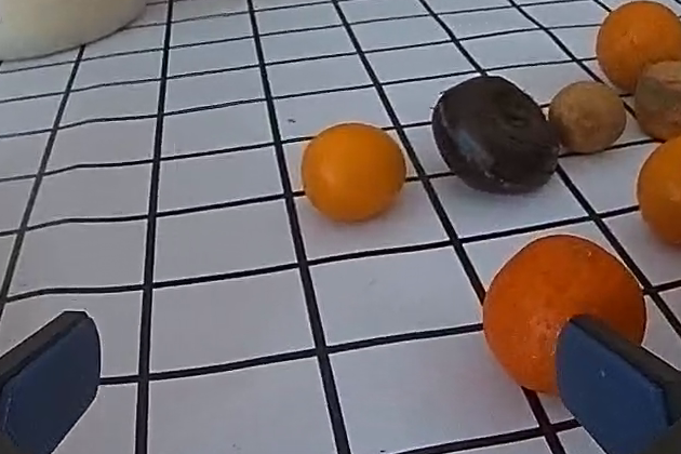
[request] Working rightmost-first in the camera view, which should be grasped before the other, the brown kiwi-like fruit at column 589, row 116 or the small orange at column 352, row 171?
[reply] the brown kiwi-like fruit
[request] With zero at the image's left edge, would a horizontal ruler reading at the brown kiwi-like fruit at column 589, row 116 exceed one at the small orange at column 352, row 171?
[reply] yes
[request] If the camera panned left, would the dark round fruit at column 493, row 133's distance from the centre of the view grow?
[reply] yes
[request] Which side should I shove the dark round fruit at column 493, row 133 from, right or left, so it slides out of the frame across the closer side edge?
[reply] left
